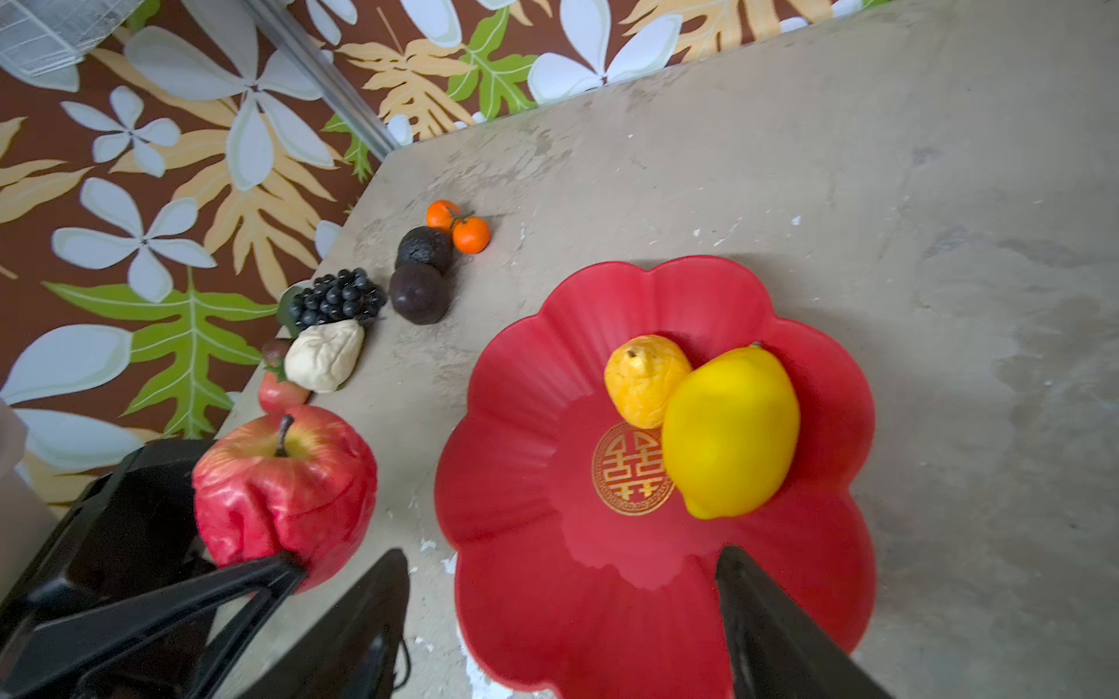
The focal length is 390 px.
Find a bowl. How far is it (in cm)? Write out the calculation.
Position in the image: (584, 578)
Edges: (436, 479), (853, 476)
Span in pixels = √((853 − 436)² + (479 − 476)²) = 417 px
Actual span ≈ 24.1 cm
Distance from the camera = focal length × actual span ÷ span in pixels = 390 × 24.1 ÷ 417 = 22.5 cm
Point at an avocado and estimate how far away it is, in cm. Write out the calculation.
Position in the image: (417, 285)
Edges: (389, 293), (449, 293)
Span in pixels = 449 − 389 = 60 px
Actual span ≈ 6.0 cm
Distance from the camera = focal length × actual span ÷ span in pixels = 390 × 6.0 ÷ 60 = 39.0 cm
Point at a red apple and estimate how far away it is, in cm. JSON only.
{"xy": [285, 479], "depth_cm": 15.9}
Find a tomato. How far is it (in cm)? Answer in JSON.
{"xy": [472, 229], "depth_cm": 44.5}
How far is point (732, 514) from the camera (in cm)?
19.5
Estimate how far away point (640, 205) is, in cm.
37.4
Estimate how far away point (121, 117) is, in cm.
49.9
